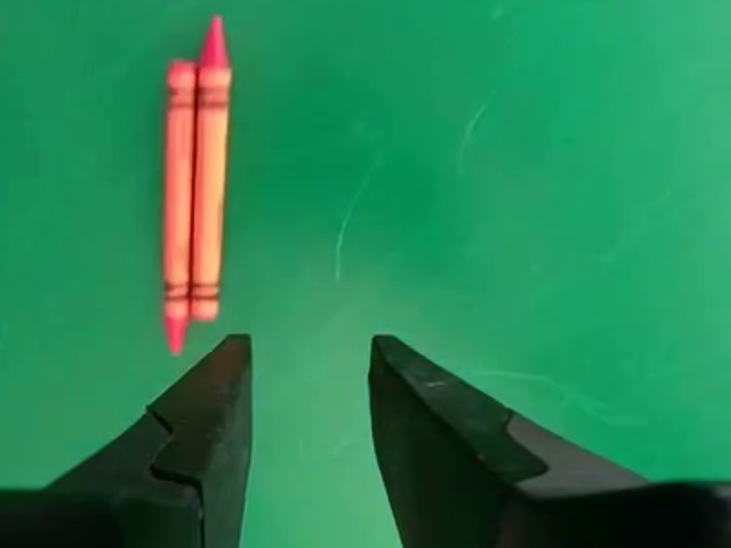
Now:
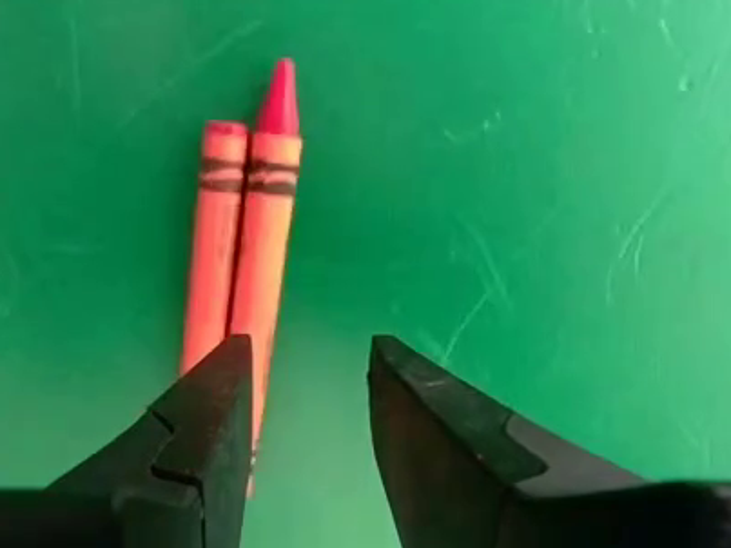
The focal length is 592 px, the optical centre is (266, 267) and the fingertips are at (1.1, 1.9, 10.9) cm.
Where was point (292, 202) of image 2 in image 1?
[228, 112]
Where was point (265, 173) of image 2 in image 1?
[208, 94]
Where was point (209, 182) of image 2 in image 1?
[173, 103]
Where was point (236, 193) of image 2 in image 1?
[191, 110]
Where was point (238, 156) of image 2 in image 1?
[190, 85]
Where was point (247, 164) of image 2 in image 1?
[196, 89]
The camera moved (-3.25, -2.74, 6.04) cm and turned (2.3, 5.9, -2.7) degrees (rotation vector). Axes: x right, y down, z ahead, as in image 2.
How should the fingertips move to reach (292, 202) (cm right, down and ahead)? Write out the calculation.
Match in image 1: (228, 112)
Lens distortion: small
Without the rotation = (228, 112) rotated by (-2.3, -5.9, 2.7) degrees = (174, 133)
Parallax in x = 174 - 292 = -118 px
Pixels from centre = 174 - 266 = -92 px
Depth = (focal length * move right - pixels from centre * move ahead) / parallax = (592 * (-3.25) - (-92) * 6.04) / (-118) = (-1924 - (-555.68)) / (-118) = -1368.32 / (-118) = 11.6 cm
Right of the camera = (x - centre x) * depth / focal length = (292 - 266) * 11.6 / 592 = 0.5 cm
Down from the camera = (y - centre y) * depth / focal length = (202 - 267) * 11.6 / 592 = -1.3 cm
From the fingertips = (right, down, depth) - fingertips = (0.5, -1.3, 11.6) - (1.1, 1.9, 10.9) = (-0.6, -3.2, 0.7) cm
If I closed now, would that point be between the fingertips? no
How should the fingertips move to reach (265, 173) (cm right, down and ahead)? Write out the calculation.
Match in image 1: (208, 94)
Lens distortion: small
Without the rotation = (208, 94) rotated by (-2.3, -5.9, 2.7) degrees = (154, 113)
Parallax in x = 154 - 265 = -111 px
Pixels from centre = 154 - 266 = -112 px
Depth = (focal length * move right - pixels from centre * move ahead) / parallax = (592 * (-3.25) - (-112) * 6.04) / (-111) = (-1924 - (-676.48)) / (-111) = -1247.52 / (-111) = 11.2 cm
Right of the camera = (x - centre x) * depth / focal length = (265 - 266) * 11.2 / 592 = 0.0 cm
Down from the camera = (y - centre y) * depth / focal length = (173 - 267) * 11.2 / 592 = -1.8 cm
From the fingertips = (right, down, depth) - fingertips = (0.0, -1.8, 11.2) - (1.1, 1.9, 10.9) = (-1.1, -3.7, 0.3) cm
If I closed now, would that point be between the fingertips? no
